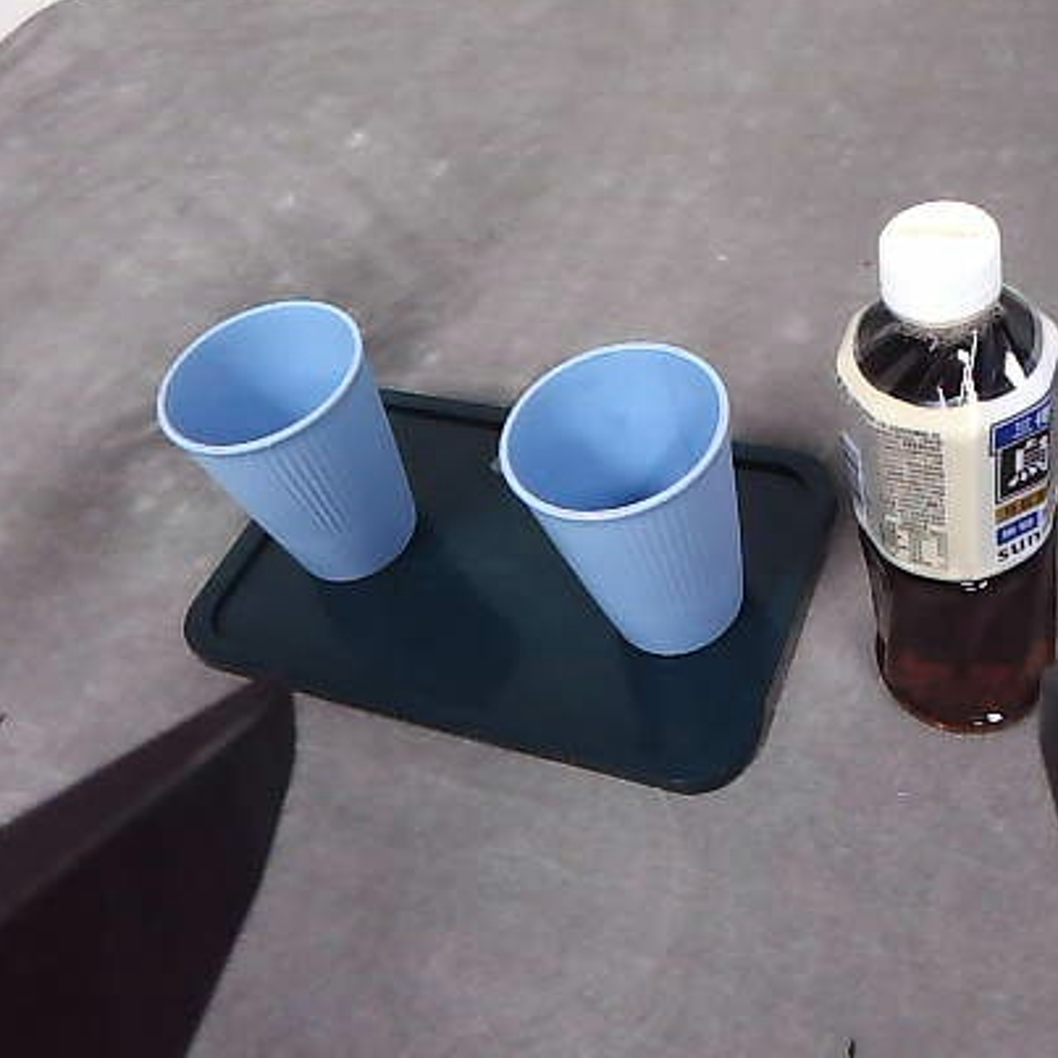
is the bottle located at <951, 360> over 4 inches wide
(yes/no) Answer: No.
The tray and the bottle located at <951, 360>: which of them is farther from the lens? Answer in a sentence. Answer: Given the tray and the bottle located at <951, 360>, the farther one from the lens is the tray.
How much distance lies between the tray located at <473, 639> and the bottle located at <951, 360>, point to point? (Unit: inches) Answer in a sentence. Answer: The distance separating the tray located at <473, 639> and the bottle located at <951, 360> is roughly 10.5 inches.
